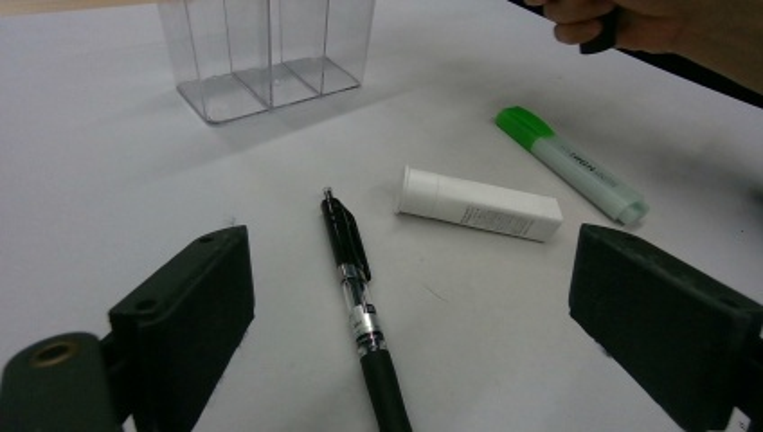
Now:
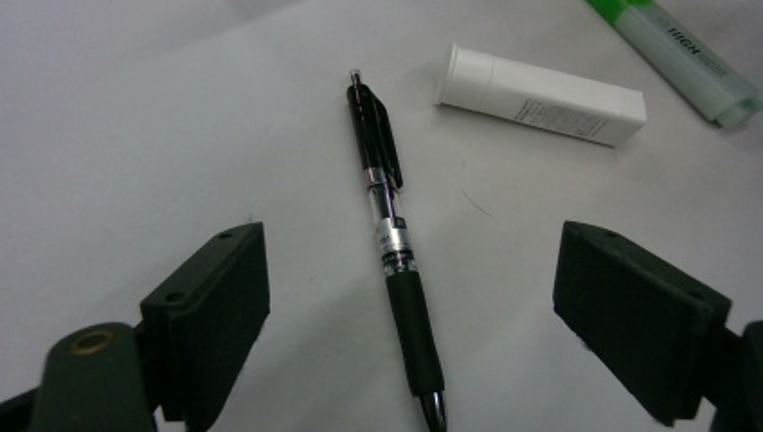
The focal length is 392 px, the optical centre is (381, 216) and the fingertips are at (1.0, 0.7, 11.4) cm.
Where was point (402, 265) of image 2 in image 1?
[375, 345]
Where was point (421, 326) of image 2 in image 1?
[396, 401]
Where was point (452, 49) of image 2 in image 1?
[405, 170]
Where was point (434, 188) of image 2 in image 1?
[398, 280]
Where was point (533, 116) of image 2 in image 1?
[475, 219]
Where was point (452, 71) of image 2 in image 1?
[406, 186]
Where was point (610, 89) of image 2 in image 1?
[532, 197]
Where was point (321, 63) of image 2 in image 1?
[298, 183]
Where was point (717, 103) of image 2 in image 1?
[615, 206]
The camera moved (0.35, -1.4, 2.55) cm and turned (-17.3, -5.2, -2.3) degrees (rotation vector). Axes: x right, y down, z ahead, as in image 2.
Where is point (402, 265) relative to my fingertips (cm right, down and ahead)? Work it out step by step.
In image 1: (375, 345)
Lens distortion: small
With the camera's turn undone = (375, 345) rotated by (17.3, 5.2, 2.3) degrees = (408, 223)
Shift in y = 223 - 265 = -42 px
Pixels from centre = 223 - 216 = 7 px
Depth = (focal length * move down - pixels from centre * move ahead) / shift = (392 * (-1.4) - 7 * 2.55) / (-42) = (-548.8 - 17.85) / (-42) = -566.65 / (-42) = 13.5 cm
Right of the camera = (x - centre x) * depth / focal length = (402 - 381) * 13.5 / 392 = 0.7 cm
Down from the camera = (y - centre y) * depth / focal length = (265 - 216) * 13.5 / 392 = 1.7 cm
Offset = (right, down, depth) - fingertips = (0.7, 1.7, 13.5) - (1.0, 0.7, 11.4) = (-0.3, 1.0, 2.1) cm
Would the fingertips close on that exact spot? no
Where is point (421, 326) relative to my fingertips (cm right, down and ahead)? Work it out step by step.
In image 1: (396, 401)
Lens distortion: small
With the camera's turn undone = (396, 401) rotated by (17.3, 5.2, 2.3) degrees = (425, 273)
Shift in y = 273 - 326 = -53 px
Pixels from centre = 273 - 216 = 57 px
Depth = (focal length * move down - pixels from centre * move ahead) / shift = (392 * (-1.4) - 57 * 2.55) / (-53) = (-548.8 - 145.35) / (-53) = -694.15 / (-53) = 13.1 cm
Right of the camera = (x - centre x) * depth / focal length = (421 - 381) * 13.1 / 392 = 1.3 cm
Down from the camera = (y - centre y) * depth / focal length = (326 - 216) * 13.1 / 392 = 3.7 cm
Offset = (right, down, depth) - fingertips = (1.3, 3.7, 13.1) - (1.0, 0.7, 11.4) = (0.3, 3.0, 1.7) cm
Would the fingertips close on that exact spot? no
